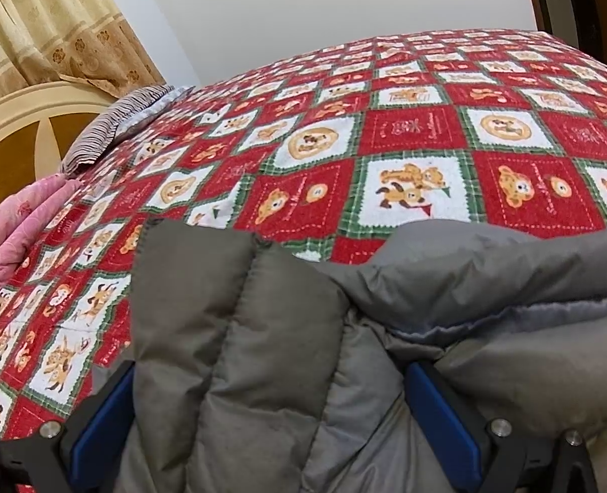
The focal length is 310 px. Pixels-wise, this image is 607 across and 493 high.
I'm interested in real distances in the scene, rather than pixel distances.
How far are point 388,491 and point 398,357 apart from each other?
0.047 meters

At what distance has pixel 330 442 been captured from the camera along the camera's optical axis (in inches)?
3.10

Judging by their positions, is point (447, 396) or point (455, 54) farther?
point (455, 54)

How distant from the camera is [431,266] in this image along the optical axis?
0.097 metres

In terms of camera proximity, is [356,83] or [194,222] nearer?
[194,222]

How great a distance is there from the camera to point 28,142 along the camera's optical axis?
86.4 centimetres

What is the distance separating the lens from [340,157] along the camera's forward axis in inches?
10.61

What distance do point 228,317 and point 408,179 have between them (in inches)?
6.88

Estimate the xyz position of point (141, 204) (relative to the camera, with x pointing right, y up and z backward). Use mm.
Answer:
(-219, 62, -378)

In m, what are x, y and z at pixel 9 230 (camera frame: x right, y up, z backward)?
(-0.694, 0.062, -0.483)

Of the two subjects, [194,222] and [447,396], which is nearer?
[447,396]

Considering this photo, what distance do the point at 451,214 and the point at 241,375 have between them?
0.519 feet

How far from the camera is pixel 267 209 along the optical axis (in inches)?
9.84

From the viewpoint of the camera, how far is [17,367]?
20.6 cm

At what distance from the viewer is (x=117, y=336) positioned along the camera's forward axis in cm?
20.1

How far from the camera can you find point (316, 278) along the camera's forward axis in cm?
10.3

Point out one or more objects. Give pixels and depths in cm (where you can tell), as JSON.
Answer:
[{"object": "curtain", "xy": [5, 23]}, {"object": "grey puffer jacket", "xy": [261, 345], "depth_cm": 8.6}, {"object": "red bear-patterned quilt", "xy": [422, 134], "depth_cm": 25.4}, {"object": "striped pillow", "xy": [116, 124], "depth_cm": 100.2}]

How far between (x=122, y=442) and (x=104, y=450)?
0.011m
